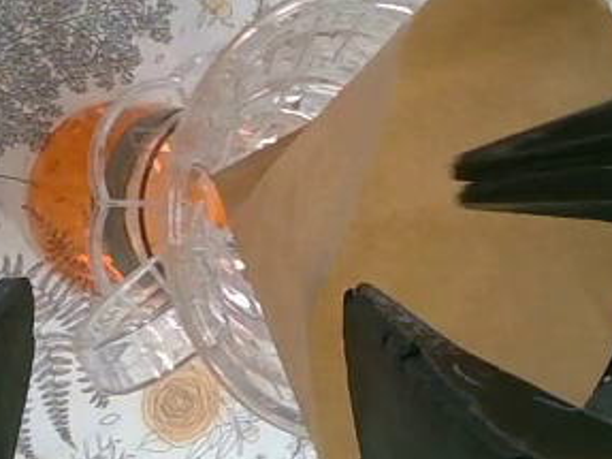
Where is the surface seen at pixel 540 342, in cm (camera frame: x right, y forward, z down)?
(5.0, 19.0, 2.4)

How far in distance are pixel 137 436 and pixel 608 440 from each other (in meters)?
0.330

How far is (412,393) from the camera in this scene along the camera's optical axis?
10.5 centimetres

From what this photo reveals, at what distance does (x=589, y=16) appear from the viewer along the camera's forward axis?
17.7 centimetres

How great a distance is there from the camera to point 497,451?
7.9 cm

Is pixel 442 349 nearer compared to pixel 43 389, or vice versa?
pixel 442 349

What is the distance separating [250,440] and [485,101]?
0.282 metres

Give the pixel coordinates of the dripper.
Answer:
[197,246]

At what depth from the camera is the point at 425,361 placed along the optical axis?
0.105 m

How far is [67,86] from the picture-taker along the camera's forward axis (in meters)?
0.361

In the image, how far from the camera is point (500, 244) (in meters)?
0.184

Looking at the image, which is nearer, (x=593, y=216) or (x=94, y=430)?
(x=593, y=216)

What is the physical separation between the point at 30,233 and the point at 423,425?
0.289m

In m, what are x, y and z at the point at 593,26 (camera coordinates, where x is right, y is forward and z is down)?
(0.059, 0.179, -0.042)

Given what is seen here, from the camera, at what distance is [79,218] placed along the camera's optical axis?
36.6 cm

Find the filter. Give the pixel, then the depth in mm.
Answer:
(448,186), 176 mm

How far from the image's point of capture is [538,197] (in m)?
0.163

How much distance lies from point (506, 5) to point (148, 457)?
0.293 meters

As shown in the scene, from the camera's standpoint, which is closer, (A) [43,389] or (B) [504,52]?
(B) [504,52]
